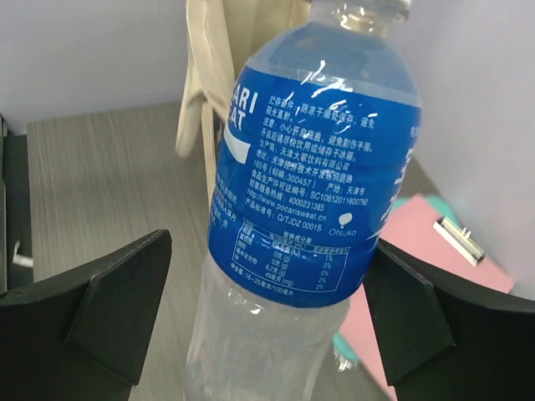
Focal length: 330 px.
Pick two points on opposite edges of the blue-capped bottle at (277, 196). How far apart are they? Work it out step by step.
Actual size ≈ 5.7 cm
Edges: (216, 187), (388, 214)
Apparent size = sqrt((388 - 216)^2 + (214 - 187)^2) = 174 px
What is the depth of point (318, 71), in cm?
8.9
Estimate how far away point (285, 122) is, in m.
0.09
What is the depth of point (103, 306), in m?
0.09
